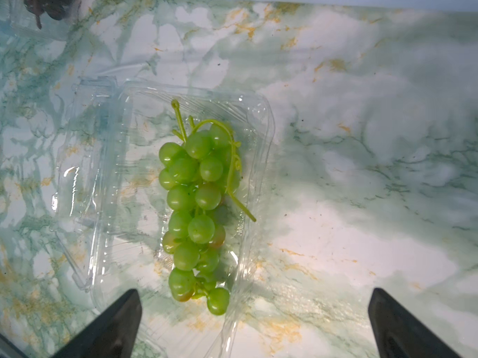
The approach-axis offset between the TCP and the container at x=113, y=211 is 14.6 centimeters.
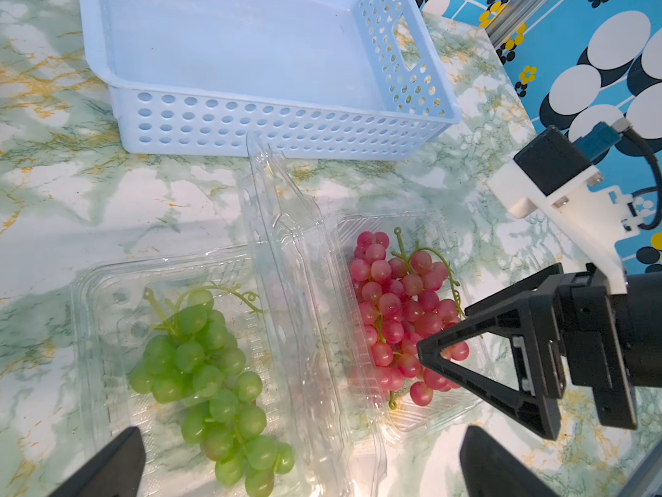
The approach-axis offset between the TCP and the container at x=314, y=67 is 39.3 centimeters.
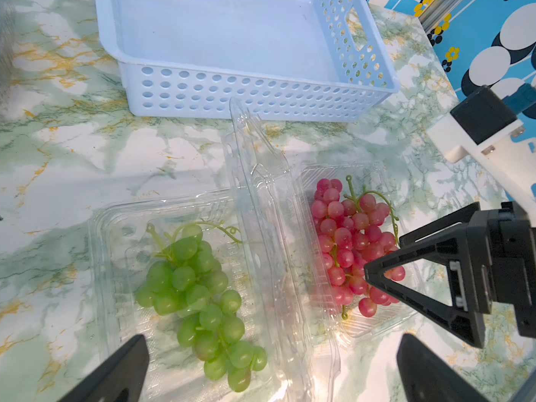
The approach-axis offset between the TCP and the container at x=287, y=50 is 39.1 centimeters.
